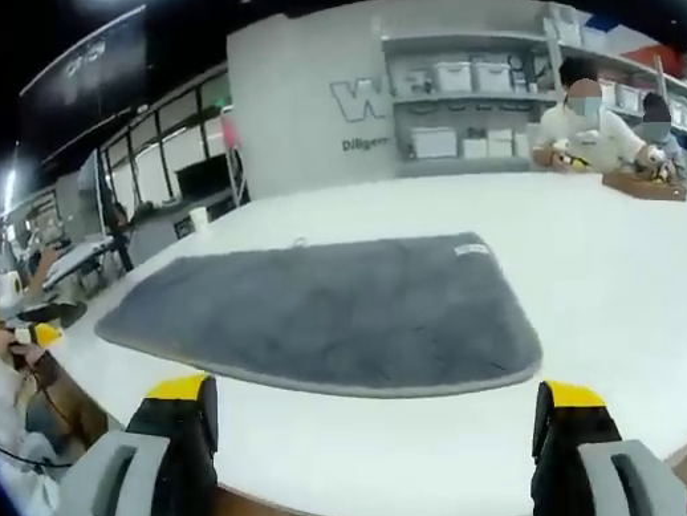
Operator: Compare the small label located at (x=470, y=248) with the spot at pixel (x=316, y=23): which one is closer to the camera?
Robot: The small label located at (x=470, y=248).
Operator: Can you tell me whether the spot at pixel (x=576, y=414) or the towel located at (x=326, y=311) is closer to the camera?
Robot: The spot at pixel (x=576, y=414).
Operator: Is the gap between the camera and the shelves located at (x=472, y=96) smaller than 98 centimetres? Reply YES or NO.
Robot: NO.
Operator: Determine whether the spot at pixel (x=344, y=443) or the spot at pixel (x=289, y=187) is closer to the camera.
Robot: The spot at pixel (x=344, y=443).
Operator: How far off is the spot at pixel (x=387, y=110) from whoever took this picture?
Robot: Around 196.5 centimetres.
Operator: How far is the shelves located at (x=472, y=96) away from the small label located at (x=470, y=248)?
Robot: Around 196.7 centimetres.
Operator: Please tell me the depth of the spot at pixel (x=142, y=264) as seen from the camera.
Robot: Around 73.3 centimetres.
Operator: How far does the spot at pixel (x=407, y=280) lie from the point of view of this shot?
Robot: Around 35.6 centimetres.
